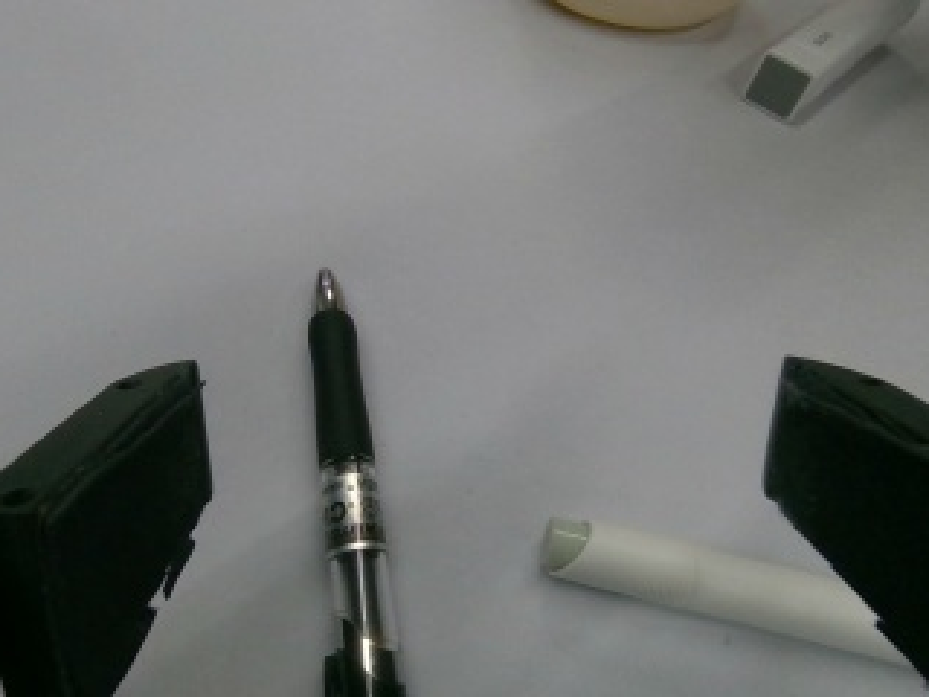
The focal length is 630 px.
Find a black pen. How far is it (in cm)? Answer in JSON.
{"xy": [344, 437], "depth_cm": 13.4}
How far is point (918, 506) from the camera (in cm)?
6.6
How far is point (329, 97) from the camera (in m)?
0.215
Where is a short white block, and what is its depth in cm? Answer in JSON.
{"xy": [828, 45], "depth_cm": 21.6}
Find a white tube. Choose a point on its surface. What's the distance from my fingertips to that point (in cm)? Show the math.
Where the fingertips would meet: at (475, 390), depth ≈ 11.4 cm
White tube: at (704, 579), depth ≈ 12.3 cm
Forward = object depth − fingertip depth = 12.3 − 11.4 = 0.9 cm
Right of the fingertips ≈ 4.6 cm
Down from the fingertips ≈ 3.8 cm
Straight-line distance = √(forward² + right² + down²) = √(0.9² + 4.6² + 3.8²) = 6.0 cm
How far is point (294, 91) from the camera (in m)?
0.215
